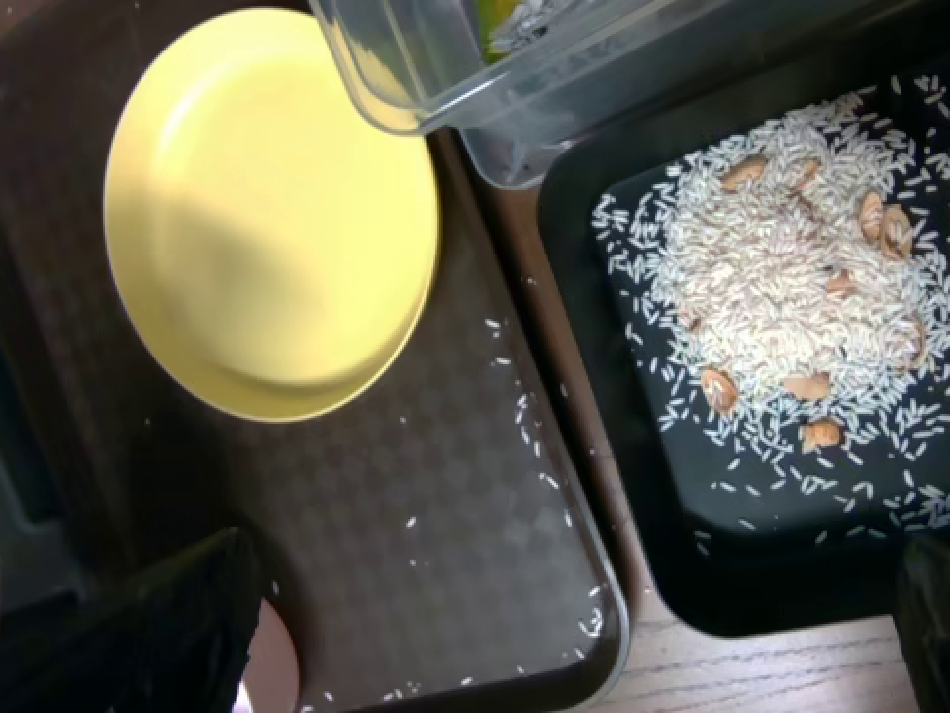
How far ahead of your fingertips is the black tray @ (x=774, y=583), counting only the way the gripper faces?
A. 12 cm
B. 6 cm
A

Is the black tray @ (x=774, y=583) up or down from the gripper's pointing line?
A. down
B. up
A

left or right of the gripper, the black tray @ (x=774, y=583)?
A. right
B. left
A

